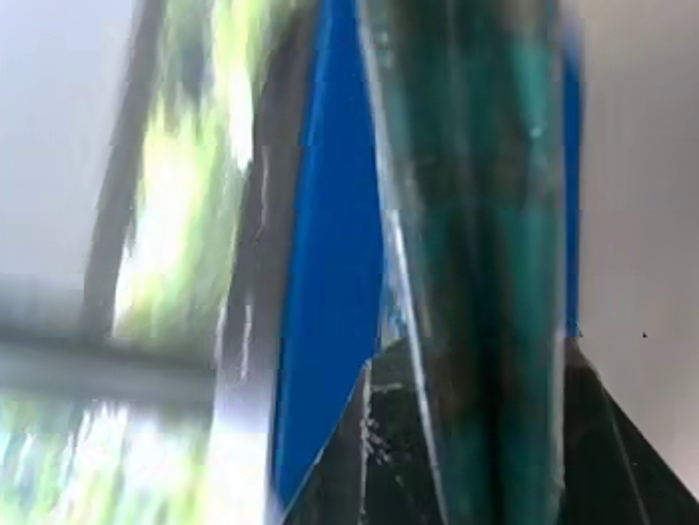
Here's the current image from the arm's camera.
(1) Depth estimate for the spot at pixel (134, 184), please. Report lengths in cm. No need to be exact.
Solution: That's 85 centimetres.
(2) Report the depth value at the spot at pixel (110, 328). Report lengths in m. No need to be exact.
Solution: 0.86 metres or so.
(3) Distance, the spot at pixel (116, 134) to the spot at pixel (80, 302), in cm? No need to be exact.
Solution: Close to 18 centimetres.
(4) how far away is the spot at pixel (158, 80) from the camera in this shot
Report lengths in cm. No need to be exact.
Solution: Estimated at 82 centimetres.
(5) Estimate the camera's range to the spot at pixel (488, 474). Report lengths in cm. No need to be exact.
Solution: It's 6 centimetres away.
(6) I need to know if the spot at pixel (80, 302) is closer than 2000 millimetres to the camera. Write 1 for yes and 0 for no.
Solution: 1
